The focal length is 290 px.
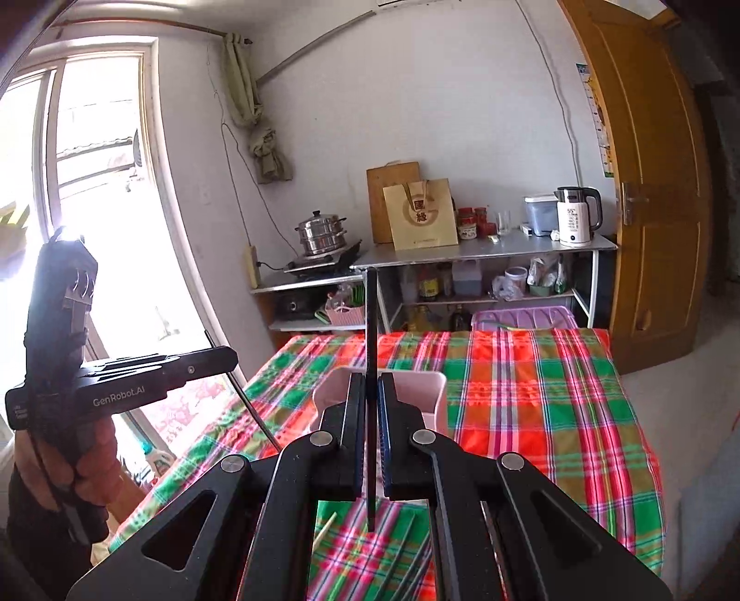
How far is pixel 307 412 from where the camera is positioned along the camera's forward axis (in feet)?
1.61

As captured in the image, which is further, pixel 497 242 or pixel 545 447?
pixel 497 242

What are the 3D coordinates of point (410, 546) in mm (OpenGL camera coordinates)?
(48, -262, -233)

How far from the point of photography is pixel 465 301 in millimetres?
1453

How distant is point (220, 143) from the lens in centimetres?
123.6

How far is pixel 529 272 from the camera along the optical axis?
1.30 meters

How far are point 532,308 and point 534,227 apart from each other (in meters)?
0.42

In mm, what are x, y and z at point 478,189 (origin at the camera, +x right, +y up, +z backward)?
(591, 644, -1336)

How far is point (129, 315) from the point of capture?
2.45 meters

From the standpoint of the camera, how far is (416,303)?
1.58 metres

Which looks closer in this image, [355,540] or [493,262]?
[355,540]

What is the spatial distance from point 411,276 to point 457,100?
1034mm

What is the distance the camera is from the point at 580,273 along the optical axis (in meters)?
1.16

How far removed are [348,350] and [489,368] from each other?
0.32 metres

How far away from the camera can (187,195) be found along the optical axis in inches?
44.34

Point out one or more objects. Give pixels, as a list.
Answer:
- stiff black chopstick [371,370]

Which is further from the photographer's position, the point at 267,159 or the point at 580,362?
the point at 267,159

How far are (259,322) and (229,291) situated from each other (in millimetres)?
278
